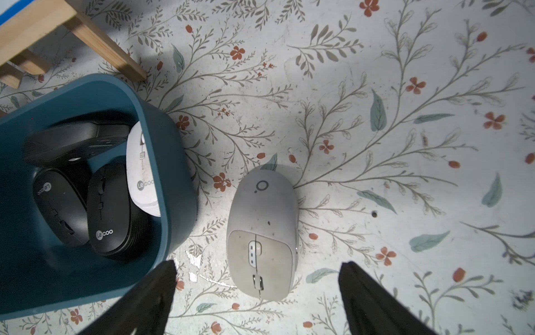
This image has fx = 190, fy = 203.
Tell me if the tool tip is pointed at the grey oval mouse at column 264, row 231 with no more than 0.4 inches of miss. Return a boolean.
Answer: False
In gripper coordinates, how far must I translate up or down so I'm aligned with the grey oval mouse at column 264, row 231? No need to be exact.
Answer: 1 inch down.
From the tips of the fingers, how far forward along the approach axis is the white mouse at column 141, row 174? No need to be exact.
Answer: Approximately 4 inches.
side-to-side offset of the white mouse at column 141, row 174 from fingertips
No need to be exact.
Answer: 4 inches to the left.
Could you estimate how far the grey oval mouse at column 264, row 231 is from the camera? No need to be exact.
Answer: Approximately 6 inches.
